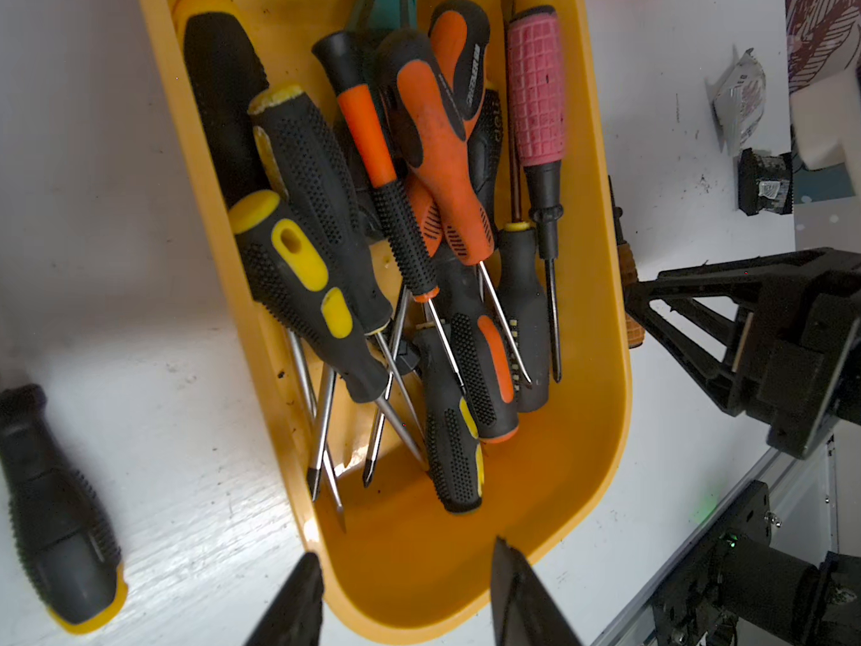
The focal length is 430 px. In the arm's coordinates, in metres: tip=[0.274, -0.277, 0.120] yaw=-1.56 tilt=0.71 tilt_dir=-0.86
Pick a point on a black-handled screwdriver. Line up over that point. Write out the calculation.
Black-handled screwdriver: at (69, 551)
Going straight down, the gripper lands at: (274, 444)
Error right in the picture: about -0.067 m
Error up in the picture: about -0.015 m
Picture right, in the arm's axes = (cos(yaw), sin(yaw)) = (cos(-1.56), sin(-1.56)) = (0.011, -1.000)
Picture up, in the arm's axes = (-sin(yaw), cos(yaw)) = (1.000, 0.011)
Move = error right * picture right + error up * picture up = -0.067 * (0.011, -1.000) + (-0.015) * (1.000, 0.011) = (-0.016, 0.067) m
Goal = tip + move = (0.274, -0.277) + (-0.016, 0.067) = (0.258, -0.210) m
Distance to move = sqrt((-0.016)^2 + 0.067^2) = 0.069 m
Lined up already (within 0.02 m)? 0.069 >= 0.02, so no
